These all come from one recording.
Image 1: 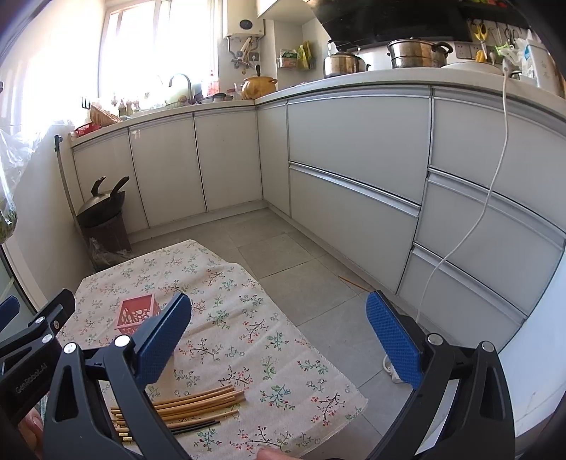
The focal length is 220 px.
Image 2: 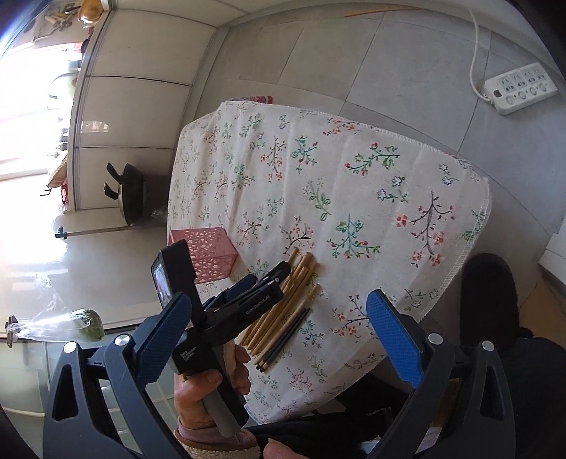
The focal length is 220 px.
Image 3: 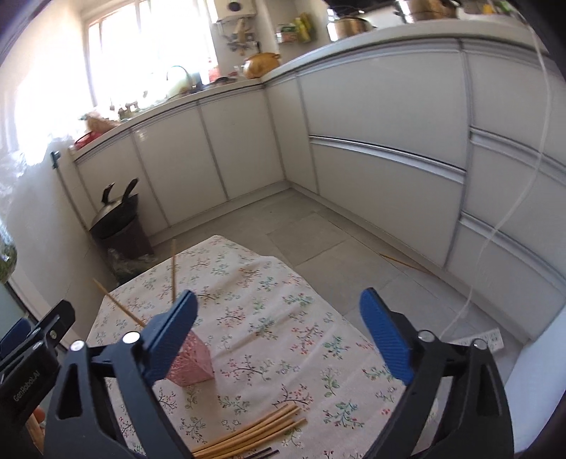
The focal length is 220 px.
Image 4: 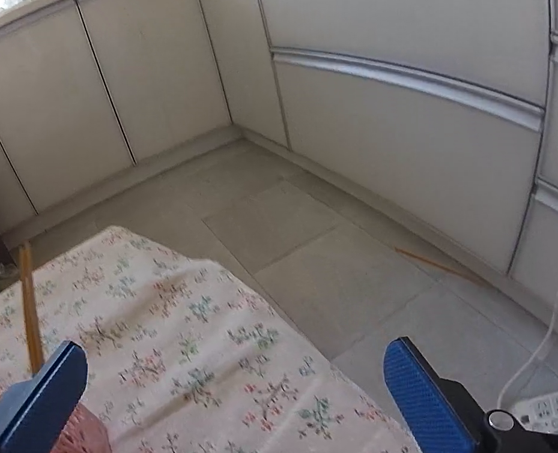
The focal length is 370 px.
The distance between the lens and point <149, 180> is 1.31 m.
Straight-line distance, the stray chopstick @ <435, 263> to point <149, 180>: 1.02 m.
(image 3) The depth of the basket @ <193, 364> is 0.25 m.
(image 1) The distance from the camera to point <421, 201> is 0.49 m.
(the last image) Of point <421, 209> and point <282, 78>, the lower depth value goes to point <421, 209>.
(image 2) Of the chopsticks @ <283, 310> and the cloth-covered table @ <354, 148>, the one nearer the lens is the cloth-covered table.
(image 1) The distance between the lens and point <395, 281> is 0.64 m.
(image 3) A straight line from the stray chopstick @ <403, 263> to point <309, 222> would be 0.52 m long.
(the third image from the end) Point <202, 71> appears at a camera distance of 0.94 m.
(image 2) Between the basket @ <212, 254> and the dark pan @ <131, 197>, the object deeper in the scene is the dark pan.
